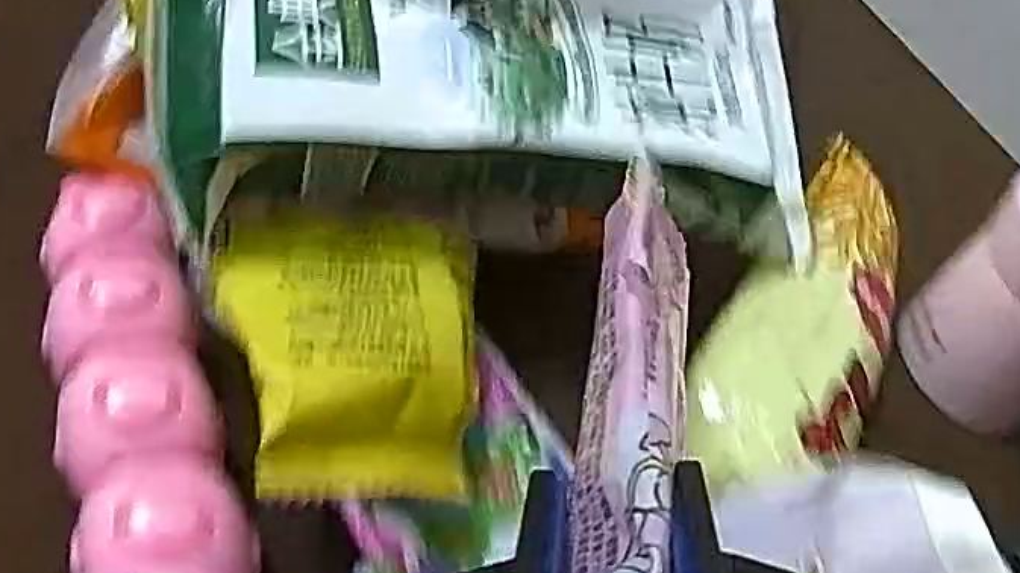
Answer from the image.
If the pink printed wrapper at (x=638, y=372) were nudged slightly leftward in the image, would it get farther sideways from the yellow packet at (x=350, y=355)?
Answer: no
Suppose I rotate this shot 90° clockwise to make it portrait. Will the pink printed wrapper at (x=638, y=372) sit higher or lower in the frame than the yellow packet at (x=350, y=355)?
Answer: lower
